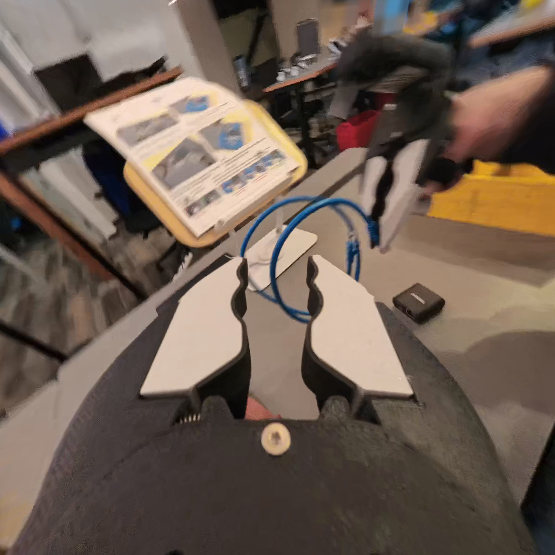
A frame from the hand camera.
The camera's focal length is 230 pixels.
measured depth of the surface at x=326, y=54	3855 mm
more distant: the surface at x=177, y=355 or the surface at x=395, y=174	the surface at x=395, y=174
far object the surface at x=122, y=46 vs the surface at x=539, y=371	the surface at x=122, y=46
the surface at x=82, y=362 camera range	590 mm
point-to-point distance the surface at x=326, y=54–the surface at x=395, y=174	5120 mm
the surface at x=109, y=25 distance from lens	3122 mm
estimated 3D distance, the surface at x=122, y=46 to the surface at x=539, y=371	5133 mm
